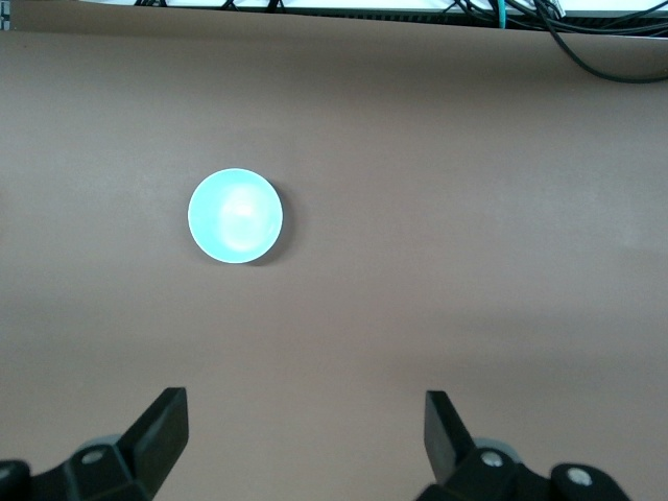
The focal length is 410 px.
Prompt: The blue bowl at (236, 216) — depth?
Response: Approx. 54.9 cm

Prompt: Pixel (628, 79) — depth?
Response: Approx. 54.1 cm

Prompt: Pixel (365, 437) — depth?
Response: Approx. 56.5 cm

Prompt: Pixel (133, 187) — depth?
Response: Approx. 55.5 cm

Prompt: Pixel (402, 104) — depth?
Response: Approx. 54.8 cm

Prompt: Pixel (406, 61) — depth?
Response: Approx. 54.6 cm

